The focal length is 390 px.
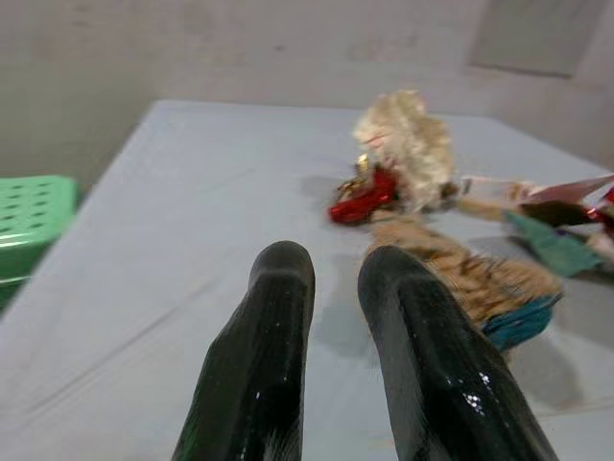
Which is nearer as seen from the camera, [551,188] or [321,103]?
[551,188]

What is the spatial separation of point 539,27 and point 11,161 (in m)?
1.23

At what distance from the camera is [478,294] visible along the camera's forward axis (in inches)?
8.75

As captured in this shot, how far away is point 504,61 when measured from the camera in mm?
901

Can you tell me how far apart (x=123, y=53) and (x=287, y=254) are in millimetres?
933

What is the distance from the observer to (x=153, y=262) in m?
0.28

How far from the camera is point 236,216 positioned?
0.35m

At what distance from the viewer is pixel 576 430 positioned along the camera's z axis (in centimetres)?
19.9

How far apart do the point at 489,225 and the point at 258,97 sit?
63.0cm

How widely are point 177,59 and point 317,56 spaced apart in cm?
30.6

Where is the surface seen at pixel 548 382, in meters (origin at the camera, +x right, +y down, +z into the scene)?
(0.137, 0.088, 0.224)

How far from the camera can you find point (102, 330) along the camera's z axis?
21.9cm

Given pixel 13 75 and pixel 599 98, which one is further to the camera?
pixel 599 98

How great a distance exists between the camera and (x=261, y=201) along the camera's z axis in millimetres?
390

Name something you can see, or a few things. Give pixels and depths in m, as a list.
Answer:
- crumpled ball (479, 279): 0.233 m

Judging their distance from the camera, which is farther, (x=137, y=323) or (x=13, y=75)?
(x=13, y=75)

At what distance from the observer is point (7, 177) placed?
86.7cm

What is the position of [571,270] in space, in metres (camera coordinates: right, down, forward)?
(0.217, 0.033, 0.321)
